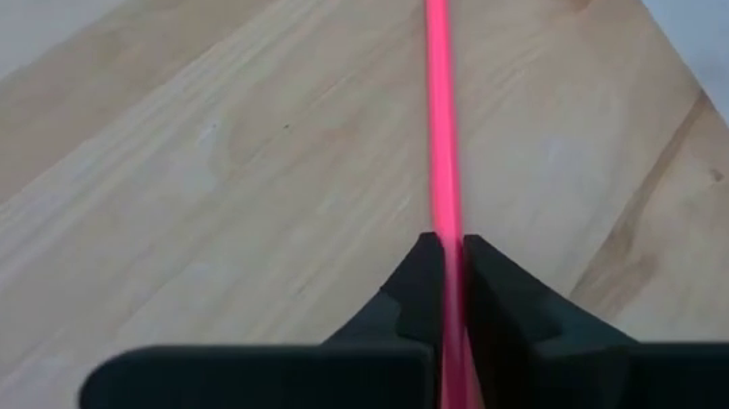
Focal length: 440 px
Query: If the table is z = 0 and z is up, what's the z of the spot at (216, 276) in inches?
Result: 0.0 inches
